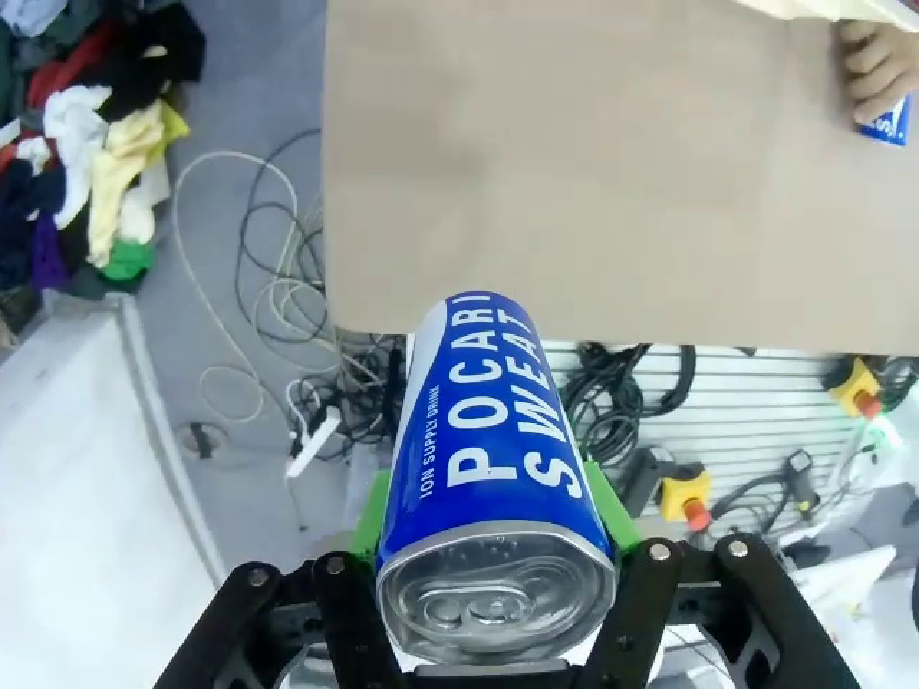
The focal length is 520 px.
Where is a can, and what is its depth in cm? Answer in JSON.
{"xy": [496, 574], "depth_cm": 9.7}
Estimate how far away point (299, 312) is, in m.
1.45
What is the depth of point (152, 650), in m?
1.45
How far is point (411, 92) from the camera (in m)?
0.37
